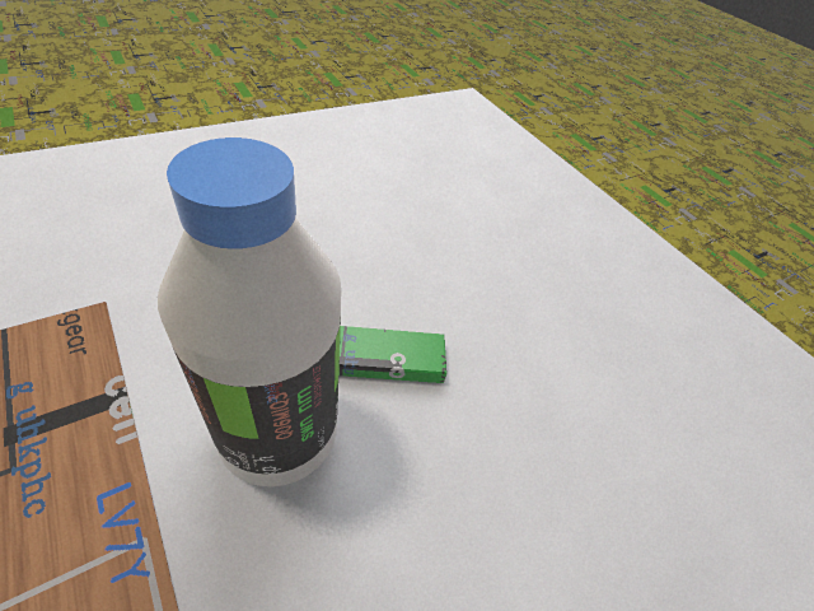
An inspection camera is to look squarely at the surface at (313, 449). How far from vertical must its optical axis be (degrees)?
90°

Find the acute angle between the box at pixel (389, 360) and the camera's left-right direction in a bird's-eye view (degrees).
0°

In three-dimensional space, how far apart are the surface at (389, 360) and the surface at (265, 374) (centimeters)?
11.1 cm

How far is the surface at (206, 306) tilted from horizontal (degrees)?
62°

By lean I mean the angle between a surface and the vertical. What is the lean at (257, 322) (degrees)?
28°

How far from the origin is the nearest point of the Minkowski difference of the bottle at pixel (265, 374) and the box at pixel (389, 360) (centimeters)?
0.4 cm

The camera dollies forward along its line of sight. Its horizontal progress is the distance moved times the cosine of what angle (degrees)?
49°

